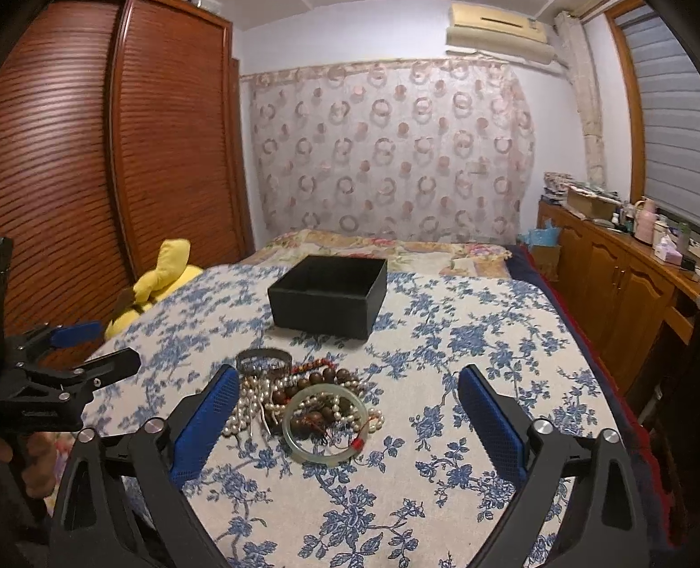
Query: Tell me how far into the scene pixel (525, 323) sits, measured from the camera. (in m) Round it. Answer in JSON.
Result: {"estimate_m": 0.32}
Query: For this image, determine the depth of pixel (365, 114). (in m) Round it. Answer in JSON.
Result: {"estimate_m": 1.87}
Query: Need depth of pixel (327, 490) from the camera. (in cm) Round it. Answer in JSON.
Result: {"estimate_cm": 16}
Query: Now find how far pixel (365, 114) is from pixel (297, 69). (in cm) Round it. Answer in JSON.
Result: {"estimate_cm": 74}
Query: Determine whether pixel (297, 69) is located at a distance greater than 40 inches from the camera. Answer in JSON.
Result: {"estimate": true}
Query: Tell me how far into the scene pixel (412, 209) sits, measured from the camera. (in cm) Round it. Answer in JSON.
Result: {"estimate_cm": 212}
